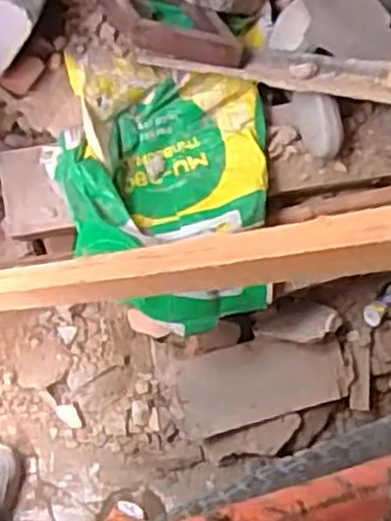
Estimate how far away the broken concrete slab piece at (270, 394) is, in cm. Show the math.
Edge pixels: (178, 403), (343, 354)
True size ~ 31.3 cm
Size in pixels = sqrt((343 - 178)**2 + (403 - 354)**2) = 172 px
Focal length ~ 770 px
Depth = focal length * true size / size in pixels = 770 * 31.3 / 172 = 140.1 cm
